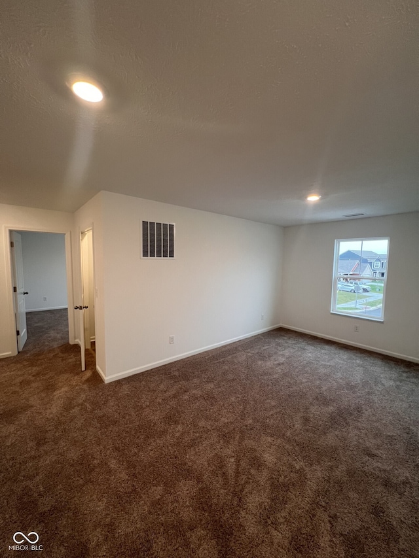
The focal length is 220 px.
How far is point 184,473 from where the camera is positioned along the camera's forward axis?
5.61 feet

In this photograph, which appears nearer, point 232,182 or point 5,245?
point 232,182

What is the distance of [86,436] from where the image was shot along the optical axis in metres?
2.04

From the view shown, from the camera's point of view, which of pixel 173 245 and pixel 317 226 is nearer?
pixel 173 245

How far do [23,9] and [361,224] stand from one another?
4980 millimetres

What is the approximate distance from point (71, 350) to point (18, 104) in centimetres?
384

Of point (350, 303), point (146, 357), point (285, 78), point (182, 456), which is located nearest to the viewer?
point (285, 78)

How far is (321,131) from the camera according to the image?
142 centimetres

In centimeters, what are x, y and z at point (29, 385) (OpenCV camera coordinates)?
(-228, 135, 284)

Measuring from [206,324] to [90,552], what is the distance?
2.93 metres

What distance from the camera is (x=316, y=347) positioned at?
431 cm

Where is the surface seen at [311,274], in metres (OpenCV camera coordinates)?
(2.29, -0.10, 5.00)

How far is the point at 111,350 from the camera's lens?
292 centimetres

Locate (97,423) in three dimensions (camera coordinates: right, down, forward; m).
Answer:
(-1.11, 1.43, 2.21)

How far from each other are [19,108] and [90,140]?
405mm

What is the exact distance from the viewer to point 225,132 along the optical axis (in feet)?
4.77

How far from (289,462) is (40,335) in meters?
5.16

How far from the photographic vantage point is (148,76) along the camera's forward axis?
102 cm

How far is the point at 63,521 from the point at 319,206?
13.6 feet

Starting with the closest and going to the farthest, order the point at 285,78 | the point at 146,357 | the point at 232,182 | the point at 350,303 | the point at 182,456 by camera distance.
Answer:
the point at 285,78, the point at 182,456, the point at 232,182, the point at 146,357, the point at 350,303

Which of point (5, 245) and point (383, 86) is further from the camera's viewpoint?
point (5, 245)

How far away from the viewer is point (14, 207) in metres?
3.56

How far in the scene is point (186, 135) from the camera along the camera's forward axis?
1.49 m
